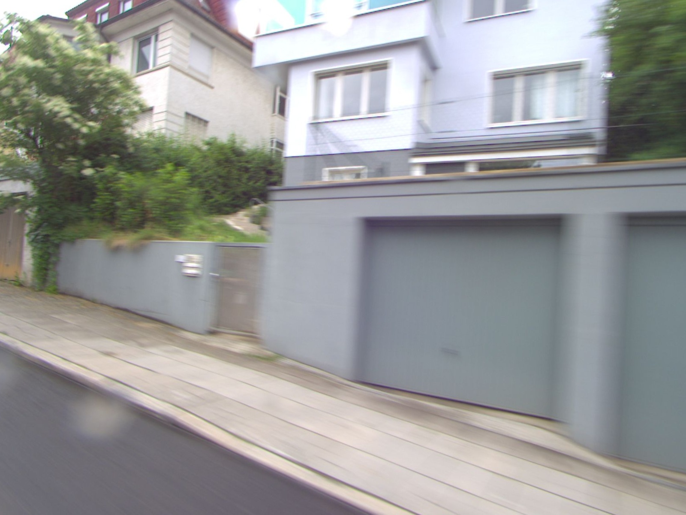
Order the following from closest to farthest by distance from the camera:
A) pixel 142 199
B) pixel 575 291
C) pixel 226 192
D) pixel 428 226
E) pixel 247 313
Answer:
1. pixel 575 291
2. pixel 428 226
3. pixel 247 313
4. pixel 142 199
5. pixel 226 192

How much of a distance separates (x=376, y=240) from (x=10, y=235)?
35.1 feet

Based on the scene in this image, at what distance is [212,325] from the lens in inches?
281

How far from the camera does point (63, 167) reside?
391 inches

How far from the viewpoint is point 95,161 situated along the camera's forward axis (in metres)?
10.6

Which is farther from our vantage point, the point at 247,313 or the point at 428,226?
the point at 247,313

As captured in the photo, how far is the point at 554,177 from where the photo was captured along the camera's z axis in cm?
459

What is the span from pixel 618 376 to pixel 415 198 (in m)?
2.95

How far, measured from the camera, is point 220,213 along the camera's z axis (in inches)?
563

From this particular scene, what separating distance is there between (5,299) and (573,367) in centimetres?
972

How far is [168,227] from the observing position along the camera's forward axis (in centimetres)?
855

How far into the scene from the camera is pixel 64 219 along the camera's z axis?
9.88 m

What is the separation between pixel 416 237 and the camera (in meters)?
5.61

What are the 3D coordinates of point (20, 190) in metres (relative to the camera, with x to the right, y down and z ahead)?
(-8.10, -1.61, 10.90)

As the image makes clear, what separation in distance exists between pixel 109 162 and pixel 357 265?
7.76 meters

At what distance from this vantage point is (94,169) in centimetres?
1105

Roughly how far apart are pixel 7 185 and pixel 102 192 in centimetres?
365

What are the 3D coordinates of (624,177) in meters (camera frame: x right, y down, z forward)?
(2.87, -0.78, 4.25)

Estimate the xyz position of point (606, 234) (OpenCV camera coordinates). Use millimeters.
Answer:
(2722, -229, 4296)

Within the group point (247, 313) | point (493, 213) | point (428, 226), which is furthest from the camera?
point (247, 313)

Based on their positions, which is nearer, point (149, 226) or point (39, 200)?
point (149, 226)

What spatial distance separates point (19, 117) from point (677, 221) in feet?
40.4
